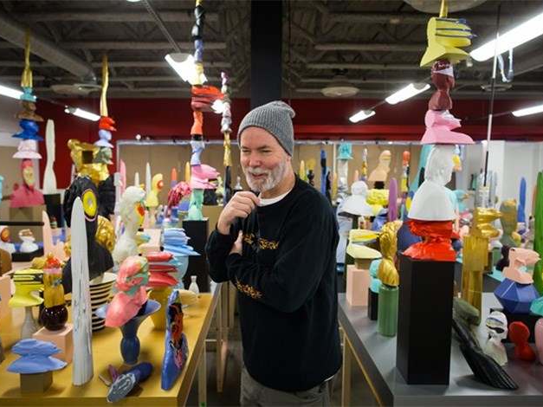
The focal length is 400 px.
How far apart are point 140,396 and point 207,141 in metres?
8.65

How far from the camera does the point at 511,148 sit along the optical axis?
10.2 metres

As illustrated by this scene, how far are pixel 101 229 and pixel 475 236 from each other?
6.38ft

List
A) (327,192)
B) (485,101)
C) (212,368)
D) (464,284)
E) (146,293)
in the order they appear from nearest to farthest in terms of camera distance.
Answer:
1. (146,293)
2. (464,284)
3. (212,368)
4. (327,192)
5. (485,101)

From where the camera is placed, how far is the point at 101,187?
2428mm

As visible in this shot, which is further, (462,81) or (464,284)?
(462,81)

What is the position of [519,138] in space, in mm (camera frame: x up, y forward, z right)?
(1634, 10227, 6268)

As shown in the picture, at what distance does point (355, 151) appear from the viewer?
33.1 ft

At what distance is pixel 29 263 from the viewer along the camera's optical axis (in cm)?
318

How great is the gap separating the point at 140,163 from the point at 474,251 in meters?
9.03

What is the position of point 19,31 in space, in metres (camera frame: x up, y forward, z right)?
(2.13, 4.88, -3.13)

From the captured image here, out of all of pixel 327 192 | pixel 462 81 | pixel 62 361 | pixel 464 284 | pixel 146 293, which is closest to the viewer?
pixel 62 361

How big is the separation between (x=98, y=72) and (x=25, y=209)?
18.5 ft

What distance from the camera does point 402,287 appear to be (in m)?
1.62

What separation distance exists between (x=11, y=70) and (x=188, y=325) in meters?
9.65

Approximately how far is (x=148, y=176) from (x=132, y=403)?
3837 millimetres

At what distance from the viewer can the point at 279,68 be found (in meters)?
4.02

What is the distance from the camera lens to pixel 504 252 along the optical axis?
3.70 m

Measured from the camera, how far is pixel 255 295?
1.37 meters

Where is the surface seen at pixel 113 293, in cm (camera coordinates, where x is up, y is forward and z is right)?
(-47, 206, -82)

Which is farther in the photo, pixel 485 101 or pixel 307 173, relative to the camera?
pixel 485 101

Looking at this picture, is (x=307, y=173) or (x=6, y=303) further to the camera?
(x=307, y=173)

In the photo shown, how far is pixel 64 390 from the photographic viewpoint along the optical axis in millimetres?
1301
